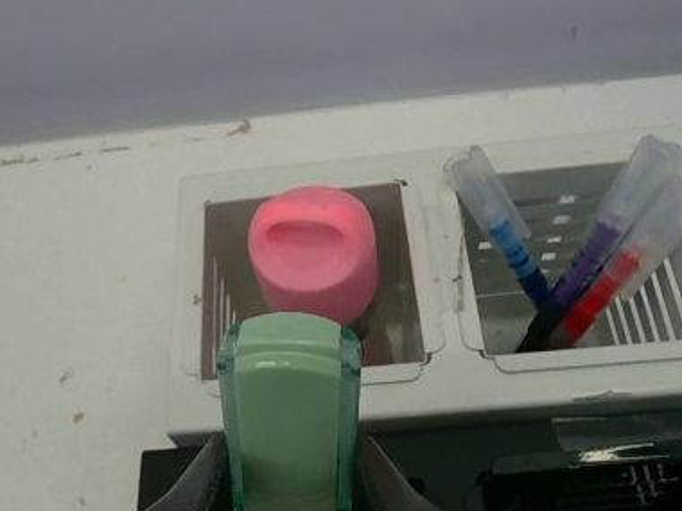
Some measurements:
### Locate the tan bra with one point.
I can't find the tan bra in this picture.

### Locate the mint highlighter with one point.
<288, 391>

